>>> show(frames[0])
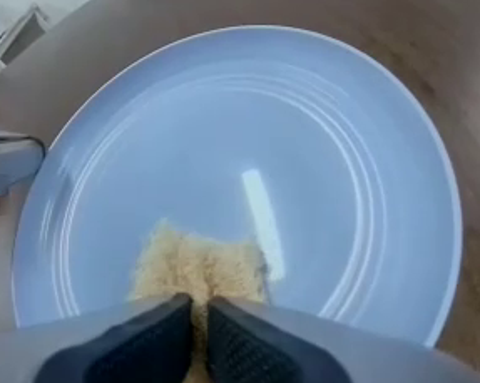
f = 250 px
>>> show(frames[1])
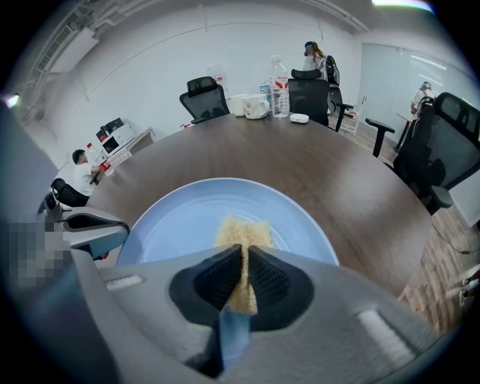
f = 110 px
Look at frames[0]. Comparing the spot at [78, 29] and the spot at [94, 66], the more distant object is the spot at [78, 29].
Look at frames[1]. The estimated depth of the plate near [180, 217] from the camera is 158 millimetres.
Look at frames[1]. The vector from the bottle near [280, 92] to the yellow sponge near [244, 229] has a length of 465 millimetres.
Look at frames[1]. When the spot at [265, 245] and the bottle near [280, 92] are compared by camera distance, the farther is the bottle near [280, 92].
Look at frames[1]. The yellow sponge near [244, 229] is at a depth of 127 millimetres.
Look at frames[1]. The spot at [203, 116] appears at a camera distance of 1161 millimetres.
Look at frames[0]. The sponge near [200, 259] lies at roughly 127 millimetres from the camera.
